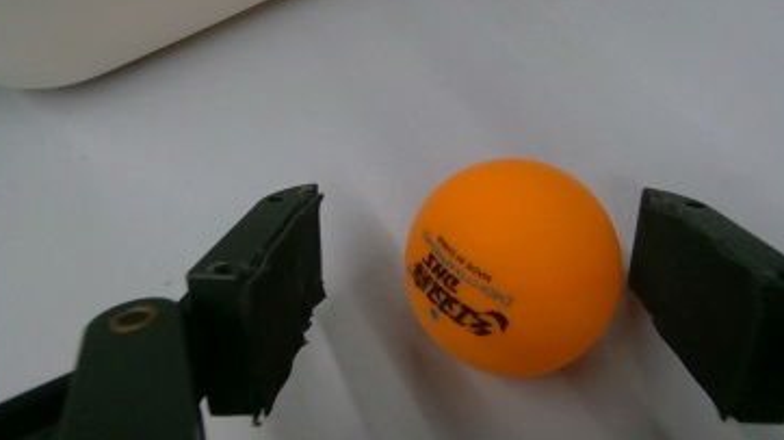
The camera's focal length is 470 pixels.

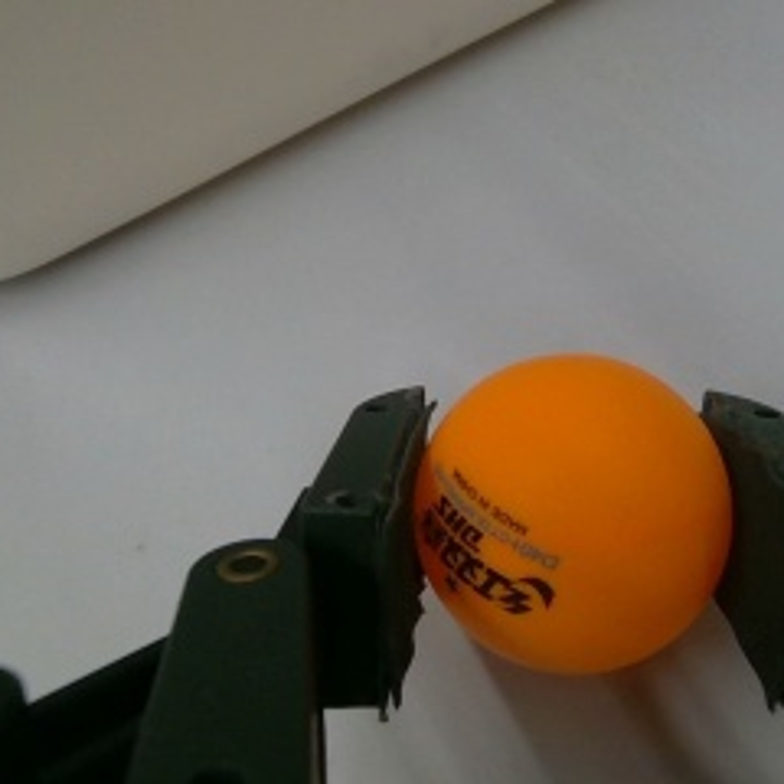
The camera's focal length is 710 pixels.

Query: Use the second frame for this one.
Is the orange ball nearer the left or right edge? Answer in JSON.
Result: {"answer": "right"}
